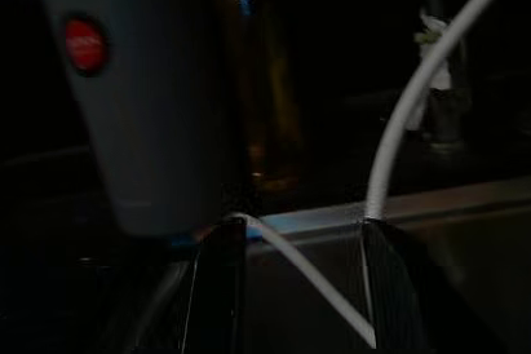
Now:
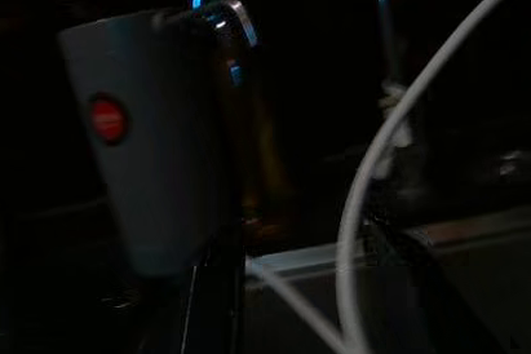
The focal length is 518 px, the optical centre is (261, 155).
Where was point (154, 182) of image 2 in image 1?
[142, 124]
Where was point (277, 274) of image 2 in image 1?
[286, 237]
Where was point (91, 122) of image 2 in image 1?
[65, 47]
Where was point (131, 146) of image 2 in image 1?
[113, 79]
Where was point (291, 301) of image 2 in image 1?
[302, 268]
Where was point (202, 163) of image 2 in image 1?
[200, 102]
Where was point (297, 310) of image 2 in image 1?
[309, 279]
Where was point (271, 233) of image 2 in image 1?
[281, 188]
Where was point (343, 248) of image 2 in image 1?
[371, 209]
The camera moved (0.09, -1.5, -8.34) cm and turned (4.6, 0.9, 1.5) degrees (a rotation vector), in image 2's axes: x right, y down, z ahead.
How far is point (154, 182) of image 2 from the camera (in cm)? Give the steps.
In image 1: (142, 124)
Lens distortion: small
Corrected for the turn = (142, 124) rotated by (-4.6, -0.9, -1.5) degrees = (133, 169)
Shift in x = 133 - 154 = -21 px
Pixels from centre = 133 - 261 = -128 px
Depth = (focal length * move right - pixels from centre * move ahead) / shift = (518 * 0.09 - (-128) * (-8.34)) / (-21) = (46.62 - 1067.52) / (-21) = -1020.9 / (-21) = 48.6 cm
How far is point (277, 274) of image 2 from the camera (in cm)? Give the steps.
In image 1: (286, 237)
Lens distortion: small
Corrected for the turn = (286, 237) rotated by (-4.6, -0.9, -1.5) degrees = (281, 280)
Shift in y = 280 - 274 = 6 px, too small to triangulate
Depth ≈ 52.9 cm
